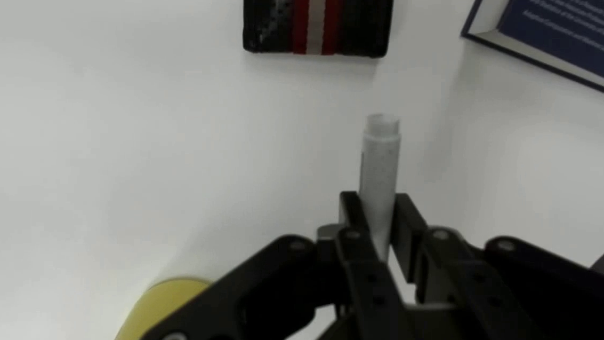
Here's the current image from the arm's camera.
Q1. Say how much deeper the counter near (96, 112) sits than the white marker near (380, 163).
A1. 107mm

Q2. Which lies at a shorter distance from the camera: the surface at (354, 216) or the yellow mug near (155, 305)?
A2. the surface at (354, 216)

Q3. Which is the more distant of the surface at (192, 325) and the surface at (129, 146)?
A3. the surface at (129, 146)

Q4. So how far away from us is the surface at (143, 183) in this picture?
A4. 279mm

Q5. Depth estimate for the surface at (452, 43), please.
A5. 265mm

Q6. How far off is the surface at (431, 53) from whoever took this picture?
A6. 266mm

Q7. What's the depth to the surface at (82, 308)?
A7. 308mm

